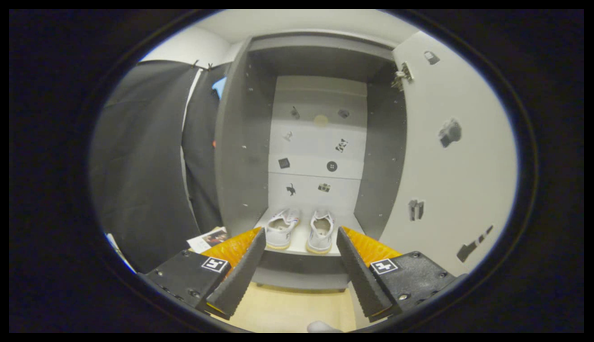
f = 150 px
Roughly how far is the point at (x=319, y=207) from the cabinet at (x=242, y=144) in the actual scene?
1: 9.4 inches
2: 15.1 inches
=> 2
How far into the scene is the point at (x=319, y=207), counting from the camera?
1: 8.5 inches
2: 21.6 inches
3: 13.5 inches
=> 2
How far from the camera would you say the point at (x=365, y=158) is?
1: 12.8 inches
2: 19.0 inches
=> 2
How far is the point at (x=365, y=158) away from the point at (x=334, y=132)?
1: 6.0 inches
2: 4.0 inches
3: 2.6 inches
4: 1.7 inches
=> 1
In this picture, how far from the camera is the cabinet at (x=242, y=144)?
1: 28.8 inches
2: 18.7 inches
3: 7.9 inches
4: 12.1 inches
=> 4
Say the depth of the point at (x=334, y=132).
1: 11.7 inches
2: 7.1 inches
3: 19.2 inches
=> 3
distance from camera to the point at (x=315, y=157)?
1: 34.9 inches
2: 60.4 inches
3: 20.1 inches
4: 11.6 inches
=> 3
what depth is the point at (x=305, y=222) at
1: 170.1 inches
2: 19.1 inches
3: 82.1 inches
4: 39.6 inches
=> 2
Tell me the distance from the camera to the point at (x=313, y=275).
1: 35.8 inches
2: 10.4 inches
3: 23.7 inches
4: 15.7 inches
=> 4
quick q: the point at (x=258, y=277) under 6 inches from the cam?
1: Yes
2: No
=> 2
